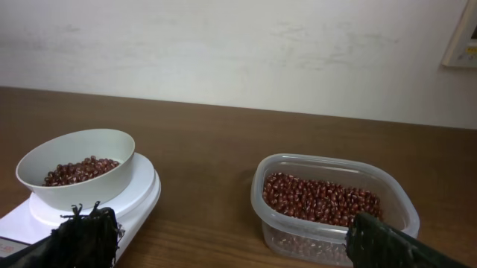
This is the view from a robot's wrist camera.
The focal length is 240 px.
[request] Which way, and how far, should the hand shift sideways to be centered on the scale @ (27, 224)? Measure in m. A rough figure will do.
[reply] 0.24 metres left
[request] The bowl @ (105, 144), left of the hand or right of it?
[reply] left
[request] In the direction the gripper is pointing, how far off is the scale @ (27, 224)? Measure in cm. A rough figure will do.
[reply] ~13 centimetres
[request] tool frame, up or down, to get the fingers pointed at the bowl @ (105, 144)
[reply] down
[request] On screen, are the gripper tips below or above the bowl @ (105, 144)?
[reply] below
